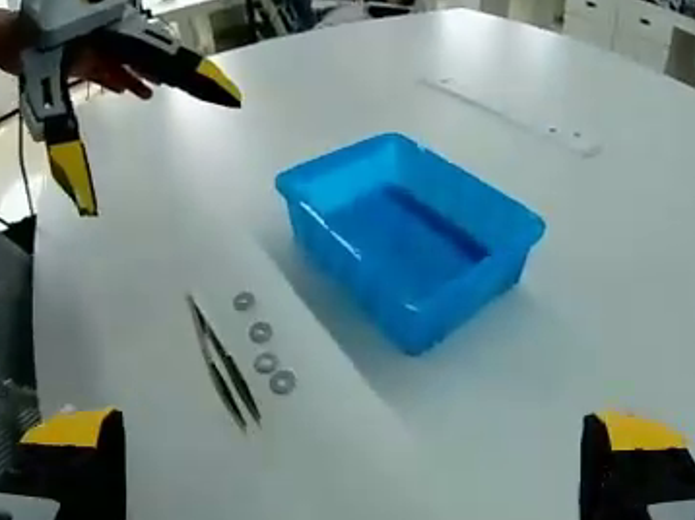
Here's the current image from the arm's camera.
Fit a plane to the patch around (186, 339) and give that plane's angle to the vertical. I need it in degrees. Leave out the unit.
90
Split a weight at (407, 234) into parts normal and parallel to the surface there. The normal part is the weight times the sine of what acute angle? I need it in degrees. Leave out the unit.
90
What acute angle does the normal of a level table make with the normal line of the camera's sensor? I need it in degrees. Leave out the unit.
46
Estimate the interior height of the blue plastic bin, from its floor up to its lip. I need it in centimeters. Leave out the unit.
5
